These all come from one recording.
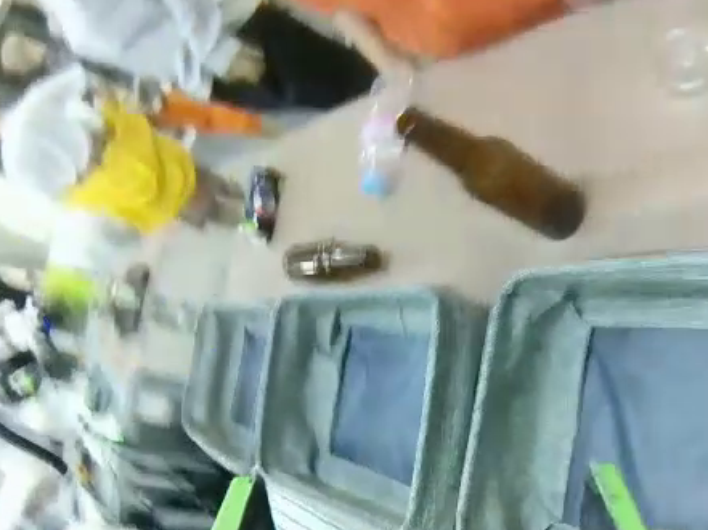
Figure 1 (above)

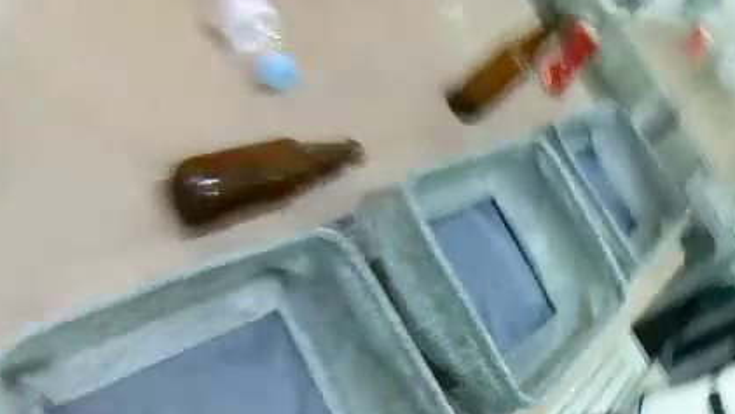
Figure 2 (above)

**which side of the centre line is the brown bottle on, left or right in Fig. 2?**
left

